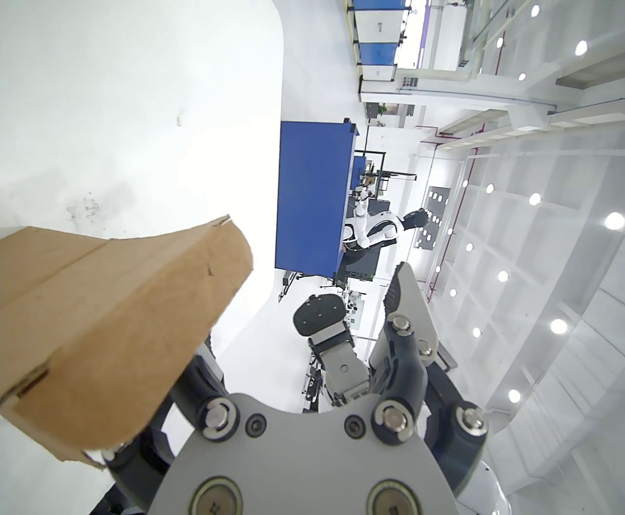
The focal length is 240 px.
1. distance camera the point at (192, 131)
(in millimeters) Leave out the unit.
264
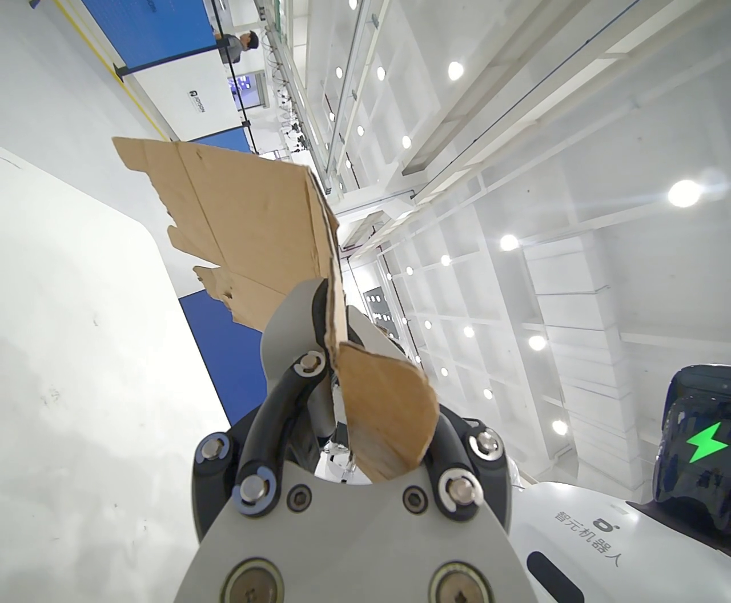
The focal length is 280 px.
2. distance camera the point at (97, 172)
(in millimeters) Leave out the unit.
1646
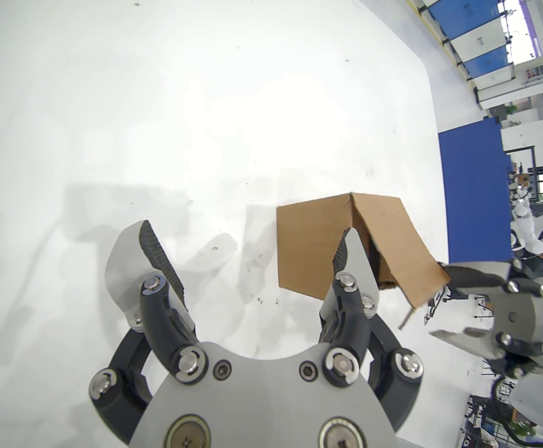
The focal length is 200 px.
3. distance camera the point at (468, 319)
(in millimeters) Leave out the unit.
3694
